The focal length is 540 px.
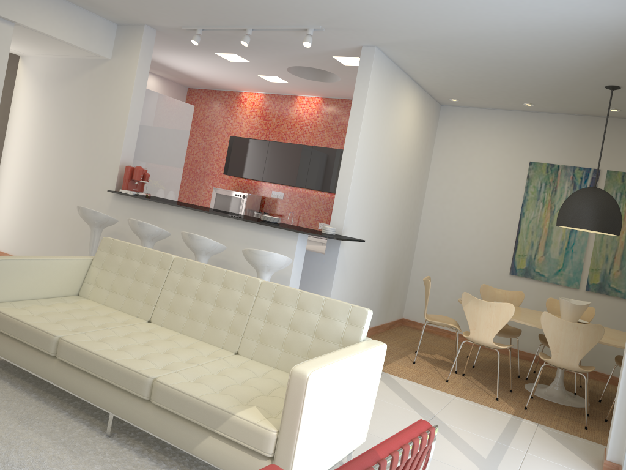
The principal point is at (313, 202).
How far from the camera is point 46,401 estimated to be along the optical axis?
330 centimetres

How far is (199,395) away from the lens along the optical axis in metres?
2.70

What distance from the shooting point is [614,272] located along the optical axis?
21.4 ft

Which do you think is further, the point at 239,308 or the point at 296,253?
the point at 296,253

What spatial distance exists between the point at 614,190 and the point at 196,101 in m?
6.95

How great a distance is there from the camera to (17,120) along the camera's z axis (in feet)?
24.2

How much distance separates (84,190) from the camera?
21.7 ft

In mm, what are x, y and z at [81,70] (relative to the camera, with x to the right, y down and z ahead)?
(-2916, -1674, 6821)

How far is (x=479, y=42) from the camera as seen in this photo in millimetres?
4932

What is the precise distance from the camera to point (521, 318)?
5403 millimetres

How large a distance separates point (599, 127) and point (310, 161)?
155 inches

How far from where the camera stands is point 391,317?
7315mm

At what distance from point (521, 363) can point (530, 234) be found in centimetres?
163

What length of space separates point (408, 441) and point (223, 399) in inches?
50.3

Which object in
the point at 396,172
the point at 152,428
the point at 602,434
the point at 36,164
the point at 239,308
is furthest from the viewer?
the point at 36,164

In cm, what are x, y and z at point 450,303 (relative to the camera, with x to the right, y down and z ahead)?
(190, 139, 744)

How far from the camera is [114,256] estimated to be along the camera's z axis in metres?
4.21

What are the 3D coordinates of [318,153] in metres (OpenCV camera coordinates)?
(0.08, -0.75, 8.25)

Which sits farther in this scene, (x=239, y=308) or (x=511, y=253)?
(x=511, y=253)

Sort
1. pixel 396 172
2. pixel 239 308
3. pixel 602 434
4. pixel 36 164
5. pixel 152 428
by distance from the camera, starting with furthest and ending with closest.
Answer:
1. pixel 36 164
2. pixel 396 172
3. pixel 602 434
4. pixel 239 308
5. pixel 152 428

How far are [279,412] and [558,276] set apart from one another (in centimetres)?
525

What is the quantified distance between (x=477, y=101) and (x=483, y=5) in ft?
10.4

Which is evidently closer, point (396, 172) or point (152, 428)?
point (152, 428)
